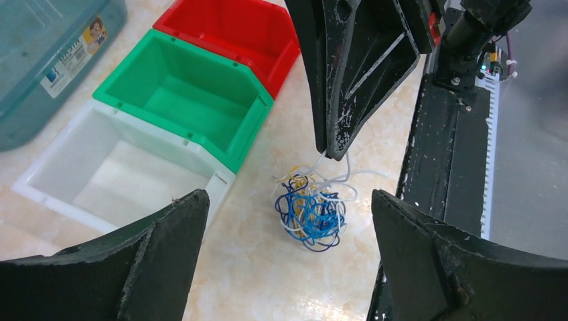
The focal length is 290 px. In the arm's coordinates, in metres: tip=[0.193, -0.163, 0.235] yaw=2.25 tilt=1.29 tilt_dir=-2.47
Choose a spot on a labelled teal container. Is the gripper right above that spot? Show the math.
Labelled teal container: at (67, 47)
Spot straight below the gripper: (281, 250)
Offset right in the image ≈ -0.266 m
Offset up in the image ≈ 0.223 m
Image right, in the arm's axes = (cos(yaw), sin(yaw)) = (cos(2.25), sin(2.25)) = (-0.628, 0.778)
Image up, in the arm's axes = (-sin(yaw), cos(yaw)) = (-0.778, -0.628)
Move = offset right * image right + offset up * image up = -0.266 * (-0.628, 0.778) + 0.223 * (-0.778, -0.628) = (-0.006, -0.347) m
Goal = tip + move = (0.193, -0.163) + (-0.006, -0.347) = (0.187, -0.510) m
Length of the move = sqrt((-0.006)^2 + (-0.347)^2) = 0.347 m
Lined up (within 0.02 m)? 0.347 >= 0.02, so no
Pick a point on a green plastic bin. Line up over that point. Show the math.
Green plastic bin: at (194, 93)
Spot straight below the gripper: (281, 250)
Offset right in the image ≈ -0.132 m
Offset up in the image ≈ 0.221 m
Image right, in the arm's axes = (cos(yaw), sin(yaw)) = (cos(2.25), sin(2.25)) = (-0.628, 0.778)
Image up, in the arm's axes = (-sin(yaw), cos(yaw)) = (-0.778, -0.628)
Move = offset right * image right + offset up * image up = -0.132 * (-0.628, 0.778) + 0.221 * (-0.778, -0.628) = (-0.089, -0.241) m
Goal = tip + move = (0.193, -0.163) + (-0.089, -0.241) = (0.104, -0.404) m
Length of the move = sqrt((-0.089)^2 + (-0.241)^2) = 0.257 m
Lined up to begin with (within 0.02 m)? 0.257 >= 0.02, so no
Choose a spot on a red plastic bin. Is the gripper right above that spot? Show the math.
Red plastic bin: at (243, 29)
Spot straight below the gripper: (281, 250)
Offset right in the image ≈ -0.065 m
Offset up in the image ≈ 0.332 m
Image right, in the arm's axes = (cos(yaw), sin(yaw)) = (cos(2.25), sin(2.25)) = (-0.628, 0.778)
Image up, in the arm's axes = (-sin(yaw), cos(yaw)) = (-0.778, -0.628)
Move = offset right * image right + offset up * image up = -0.065 * (-0.628, 0.778) + 0.332 * (-0.778, -0.628) = (-0.217, -0.259) m
Goal = tip + move = (0.193, -0.163) + (-0.217, -0.259) = (-0.024, -0.422) m
Length of the move = sqrt((-0.217)^2 + (-0.259)^2) = 0.338 m
Lined up (within 0.02 m)? 0.338 >= 0.02, so no
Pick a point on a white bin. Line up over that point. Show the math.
White bin: at (117, 166)
Spot straight below the gripper: (281, 250)
Offset right in the image ≈ -0.215 m
Offset up in the image ≈ 0.100 m
Image right, in the arm's axes = (cos(yaw), sin(yaw)) = (cos(2.25), sin(2.25)) = (-0.628, 0.778)
Image up, in the arm's axes = (-sin(yaw), cos(yaw)) = (-0.778, -0.628)
Move = offset right * image right + offset up * image up = -0.215 * (-0.628, 0.778) + 0.100 * (-0.778, -0.628) = (0.057, -0.230) m
Goal = tip + move = (0.193, -0.163) + (0.057, -0.230) = (0.250, -0.393) m
Length of the move = sqrt(0.057^2 + (-0.230)^2) = 0.237 m
Lined up to begin with (within 0.02 m)? 0.237 >= 0.02, so no
